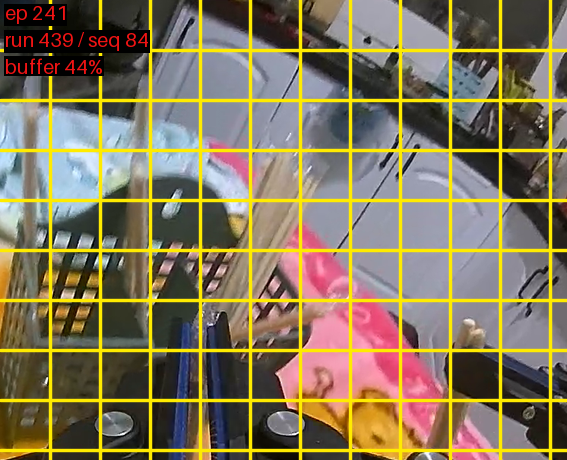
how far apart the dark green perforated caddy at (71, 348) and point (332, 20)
1.90 metres.
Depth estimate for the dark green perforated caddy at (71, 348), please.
0.20 metres.
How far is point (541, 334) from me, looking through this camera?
0.98 metres.
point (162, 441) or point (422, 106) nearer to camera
Point (162, 441).
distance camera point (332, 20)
1.82 metres.
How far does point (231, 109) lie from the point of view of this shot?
1.50 metres.
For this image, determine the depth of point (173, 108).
1.53 metres.
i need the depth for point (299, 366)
0.44 metres.
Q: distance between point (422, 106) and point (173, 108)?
0.89 metres.
